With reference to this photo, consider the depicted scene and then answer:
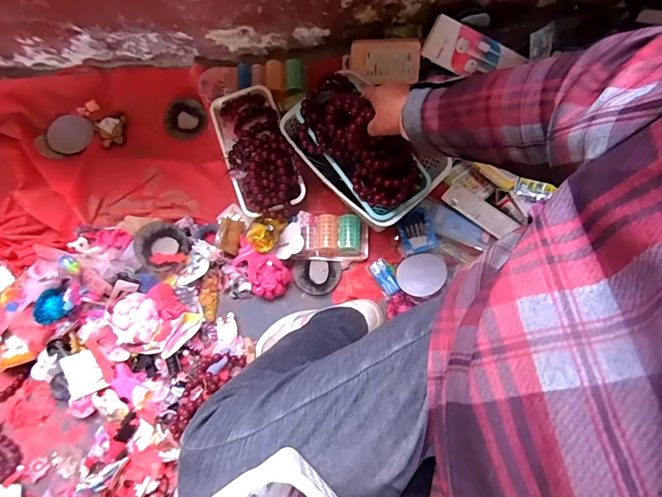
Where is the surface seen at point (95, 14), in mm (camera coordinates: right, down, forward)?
(-454, -451, 763)

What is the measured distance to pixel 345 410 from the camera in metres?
0.326

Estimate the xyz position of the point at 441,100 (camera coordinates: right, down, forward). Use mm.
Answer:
(126, -169, 454)

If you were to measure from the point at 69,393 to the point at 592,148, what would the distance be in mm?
857

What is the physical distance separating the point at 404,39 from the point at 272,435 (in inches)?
29.57

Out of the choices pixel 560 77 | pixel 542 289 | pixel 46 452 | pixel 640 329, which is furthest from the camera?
pixel 46 452

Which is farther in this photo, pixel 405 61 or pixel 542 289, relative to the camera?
pixel 405 61

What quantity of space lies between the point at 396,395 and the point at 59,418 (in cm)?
73.4

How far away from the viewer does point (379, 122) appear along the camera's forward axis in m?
0.546

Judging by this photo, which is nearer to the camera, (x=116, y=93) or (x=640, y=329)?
(x=640, y=329)

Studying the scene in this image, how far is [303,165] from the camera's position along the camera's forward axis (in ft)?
2.465

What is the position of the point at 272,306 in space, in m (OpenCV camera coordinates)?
(-0.117, 0.116, 0.787)

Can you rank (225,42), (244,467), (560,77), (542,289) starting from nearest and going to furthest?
(542,289), (244,467), (560,77), (225,42)

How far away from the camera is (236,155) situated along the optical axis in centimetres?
76.8

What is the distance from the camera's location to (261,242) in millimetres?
749

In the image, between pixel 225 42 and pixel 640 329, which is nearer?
pixel 640 329

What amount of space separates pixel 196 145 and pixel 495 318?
822mm

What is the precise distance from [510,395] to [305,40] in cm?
85.3

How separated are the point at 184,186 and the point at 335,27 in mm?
459

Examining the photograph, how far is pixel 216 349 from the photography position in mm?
740

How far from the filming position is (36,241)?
0.785 m

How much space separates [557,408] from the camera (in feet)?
0.594

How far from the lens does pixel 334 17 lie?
79.7cm
